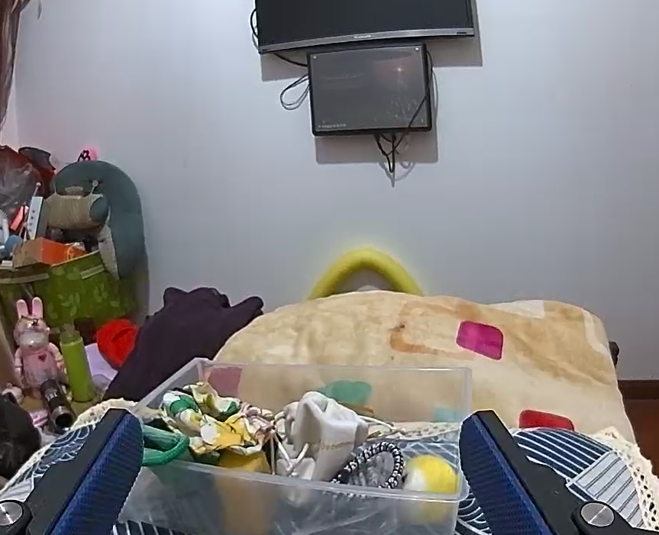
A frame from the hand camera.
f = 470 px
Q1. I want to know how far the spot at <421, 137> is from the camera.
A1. 1.5 m.

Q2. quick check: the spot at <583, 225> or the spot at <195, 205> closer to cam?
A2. The spot at <583, 225>.

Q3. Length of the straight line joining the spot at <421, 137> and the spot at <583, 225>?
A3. 0.6 m.

